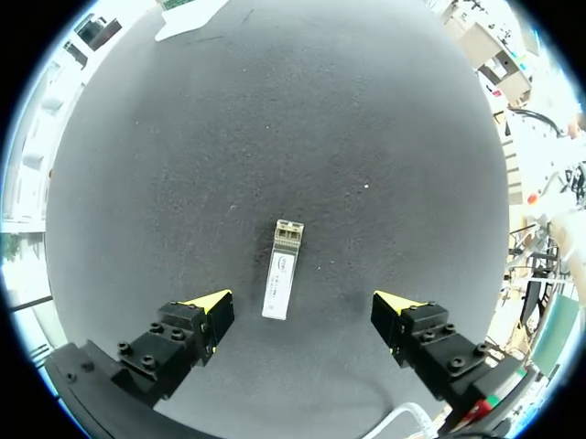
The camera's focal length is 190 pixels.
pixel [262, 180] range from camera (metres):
0.110
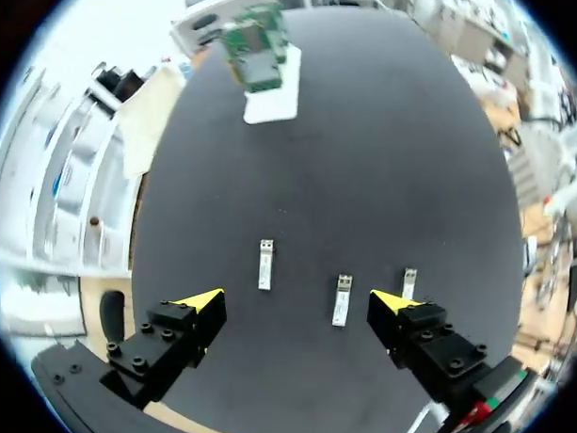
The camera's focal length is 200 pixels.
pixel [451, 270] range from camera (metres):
0.171
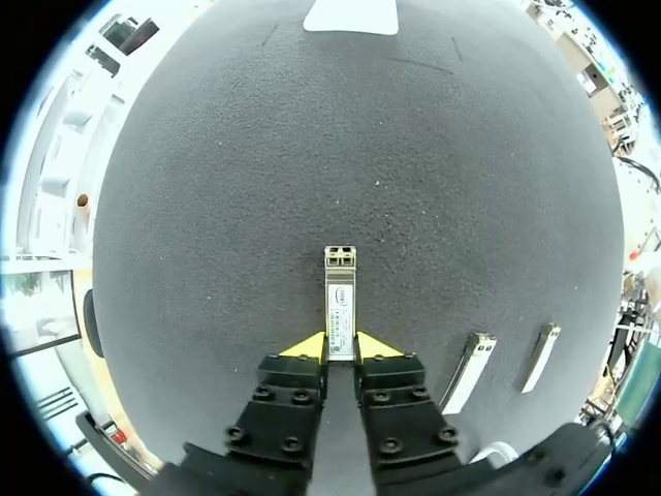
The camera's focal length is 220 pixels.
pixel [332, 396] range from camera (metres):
0.105
